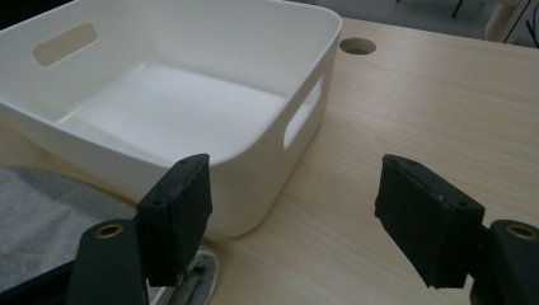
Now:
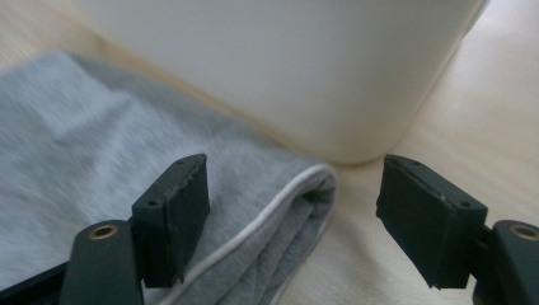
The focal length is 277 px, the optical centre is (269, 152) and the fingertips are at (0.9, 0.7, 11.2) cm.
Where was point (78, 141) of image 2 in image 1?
[25, 249]
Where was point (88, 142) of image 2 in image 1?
[34, 249]
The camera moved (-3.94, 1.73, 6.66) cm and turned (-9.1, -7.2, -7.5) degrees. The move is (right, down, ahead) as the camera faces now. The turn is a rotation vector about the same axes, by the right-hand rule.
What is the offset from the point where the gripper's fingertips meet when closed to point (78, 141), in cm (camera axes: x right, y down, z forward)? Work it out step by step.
Same point in image 1: (25, 249)
Lens distortion: small
Without the rotation = (25, 249) rotated by (9.1, 7.2, 7.5) degrees = (81, 169)
Shift in y = 169 - 141 = 28 px
Pixels from centre = 169 - 152 = 17 px
Depth = (focal length · move down - pixels from centre · move ahead) / shift = (277 · 1.73 - 17 · 6.66) / 28 = (479.21 - 113.22) / 28 = 365.99 / 28 = 13.1 cm
Right of the camera = (x - centre x) · depth / focal length = (78 - 269) · 13.1 / 277 = -9.0 cm
Down from the camera = (y - centre y) · depth / focal length = (141 - 152) · 13.1 / 277 = -0.5 cm
Offset = (right, down, depth) - fingertips = (-9.0, -0.5, 13.1) - (0.9, 0.7, 11.2) = (-9.9, -1.2, 1.9) cm
Would the fingertips close on that exact spot? no
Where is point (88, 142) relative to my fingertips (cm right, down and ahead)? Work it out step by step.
Same point in image 1: (34, 249)
Lens distortion: small
Without the rotation = (34, 249) rotated by (9.1, 7.2, 7.5) degrees = (88, 170)
Shift in y = 170 - 142 = 28 px
Pixels from centre = 170 - 152 = 18 px
Depth = (focal length · move down - pixels from centre · move ahead) / shift = (277 · 1.73 - 18 · 6.66) / 28 = (479.21 - 119.88) / 28 = 359.33 / 28 = 12.8 cm
Right of the camera = (x - centre x) · depth / focal length = (88 - 269) · 12.8 / 277 = -8.4 cm
Down from the camera = (y - centre y) · depth / focal length = (142 - 152) · 12.8 / 277 = -0.5 cm
Offset = (right, down, depth) - fingertips = (-8.4, -0.5, 12.8) - (0.9, 0.7, 11.2) = (-9.3, -1.2, 1.6) cm
Would the fingertips close on that exact spot? no
